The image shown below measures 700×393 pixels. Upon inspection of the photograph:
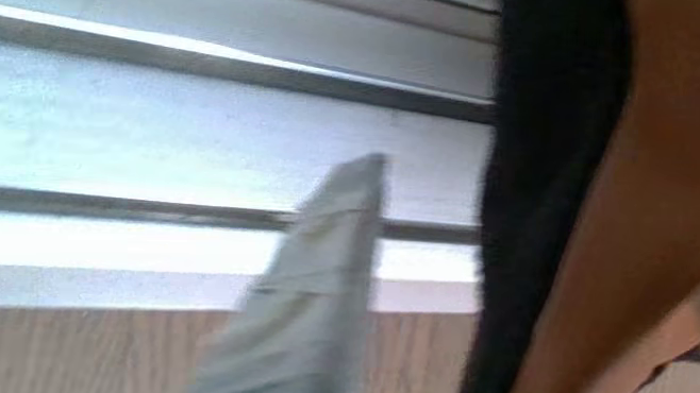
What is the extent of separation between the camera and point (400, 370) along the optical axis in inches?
13.26

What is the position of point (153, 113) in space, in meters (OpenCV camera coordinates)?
(-0.053, -0.023, 0.205)

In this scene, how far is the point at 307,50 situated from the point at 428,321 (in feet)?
0.551

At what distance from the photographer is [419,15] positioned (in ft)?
0.724

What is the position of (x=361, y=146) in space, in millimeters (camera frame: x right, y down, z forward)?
(4, -16, 225)

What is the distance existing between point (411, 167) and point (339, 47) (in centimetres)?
4.5

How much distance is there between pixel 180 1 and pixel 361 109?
0.196 feet

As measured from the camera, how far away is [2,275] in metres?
0.201

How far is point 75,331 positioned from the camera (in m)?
0.283

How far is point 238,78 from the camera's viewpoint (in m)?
0.209

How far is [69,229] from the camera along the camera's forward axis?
20.5cm

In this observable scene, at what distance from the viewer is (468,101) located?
23.3 centimetres

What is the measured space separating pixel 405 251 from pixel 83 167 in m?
0.098

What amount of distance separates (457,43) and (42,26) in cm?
11.7

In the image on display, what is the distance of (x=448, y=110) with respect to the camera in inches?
9.12

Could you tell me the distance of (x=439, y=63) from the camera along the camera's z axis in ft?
0.745

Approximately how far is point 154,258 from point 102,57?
5.8 cm

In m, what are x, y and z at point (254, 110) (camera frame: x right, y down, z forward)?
(-0.027, -0.025, 0.213)
